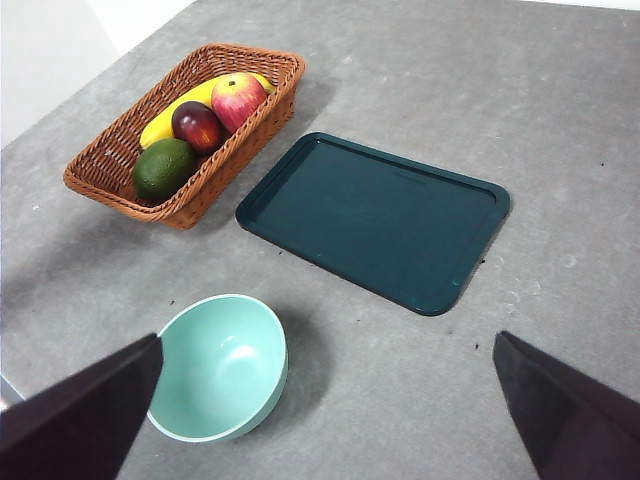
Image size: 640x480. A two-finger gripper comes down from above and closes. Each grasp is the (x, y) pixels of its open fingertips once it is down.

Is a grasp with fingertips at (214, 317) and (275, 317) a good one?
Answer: No

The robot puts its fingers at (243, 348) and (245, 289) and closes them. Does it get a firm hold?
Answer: Yes

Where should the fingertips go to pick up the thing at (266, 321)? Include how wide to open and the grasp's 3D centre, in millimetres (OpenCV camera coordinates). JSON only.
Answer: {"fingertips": [[247, 364], [304, 355]], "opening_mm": 49, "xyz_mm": [-43, 99, 368]}

